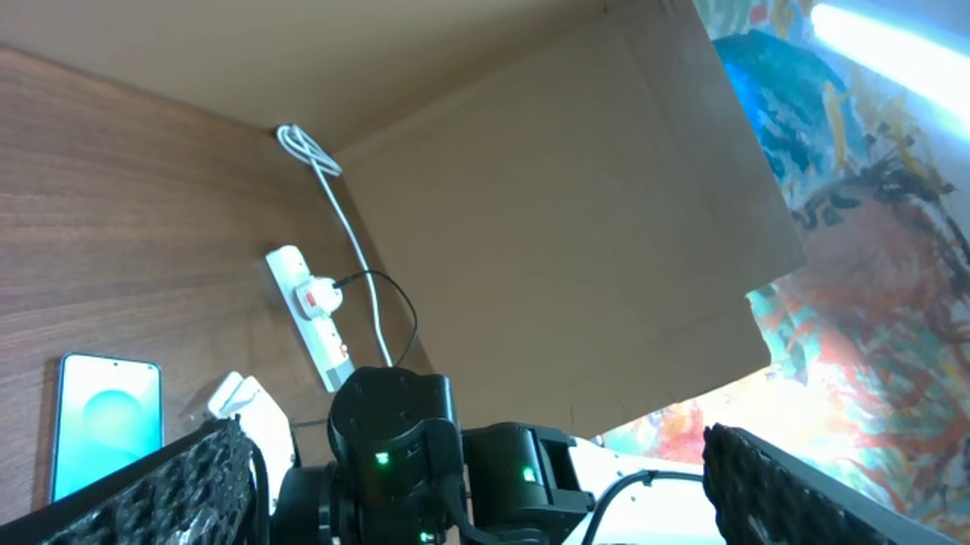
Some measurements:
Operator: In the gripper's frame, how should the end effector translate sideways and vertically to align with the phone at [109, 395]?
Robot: left 27.5 cm and down 16.5 cm
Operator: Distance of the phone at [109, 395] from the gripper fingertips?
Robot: 38.2 cm
